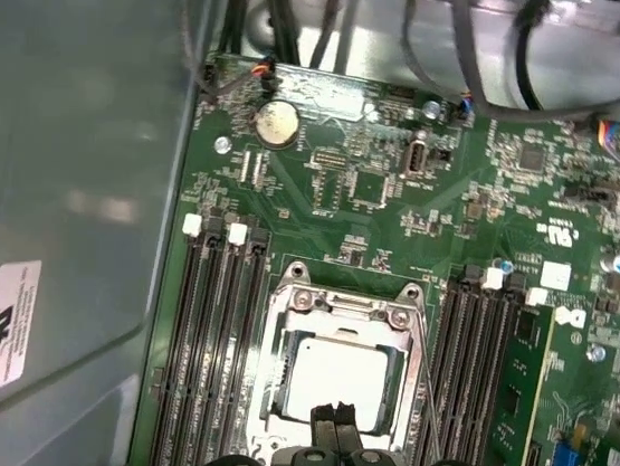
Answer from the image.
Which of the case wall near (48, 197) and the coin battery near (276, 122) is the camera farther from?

Looks like the coin battery.

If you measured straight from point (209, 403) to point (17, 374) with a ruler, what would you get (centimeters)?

Somewhere around 11.4 cm.

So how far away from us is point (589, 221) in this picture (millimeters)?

It's about 217 mm away.

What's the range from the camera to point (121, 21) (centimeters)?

I'd estimate 12.8 cm.

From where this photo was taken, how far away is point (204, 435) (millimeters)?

Roughly 205 mm from the viewpoint.

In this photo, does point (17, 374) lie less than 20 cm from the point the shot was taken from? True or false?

true

